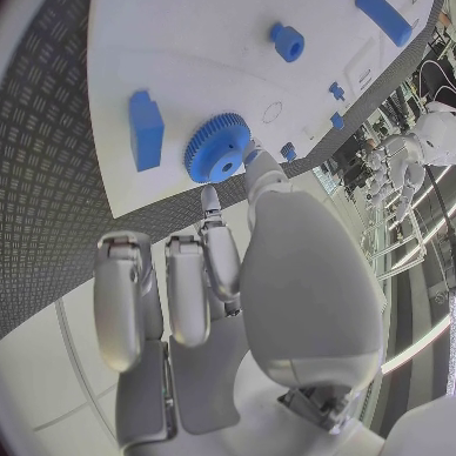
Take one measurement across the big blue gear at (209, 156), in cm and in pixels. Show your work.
Actual size ~ 5.3 cm
Edge pixels: (190, 176), (244, 122)
Size in the image = sqrt((244 - 190)**2 + (176 - 122)**2) = 76 px
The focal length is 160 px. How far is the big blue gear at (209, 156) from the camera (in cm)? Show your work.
Depth = focal length * actual size / size in the image = 160 * 5.3 / 76 = 11.2 cm
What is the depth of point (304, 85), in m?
0.132
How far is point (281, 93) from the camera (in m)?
0.123
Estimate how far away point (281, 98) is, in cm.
12.8
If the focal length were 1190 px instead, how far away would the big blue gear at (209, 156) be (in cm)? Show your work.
Depth = focal length * actual size / size in the image = 1190 * 5.3 / 76 = 83.0 cm
